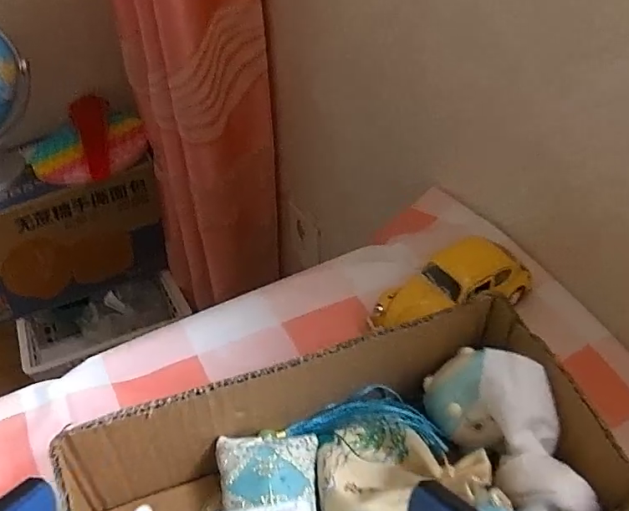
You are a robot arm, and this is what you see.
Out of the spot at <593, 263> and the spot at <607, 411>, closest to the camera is the spot at <607, 411>.
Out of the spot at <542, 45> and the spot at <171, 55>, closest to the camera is the spot at <542, 45>.
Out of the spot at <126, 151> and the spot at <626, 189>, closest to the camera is the spot at <626, 189>.
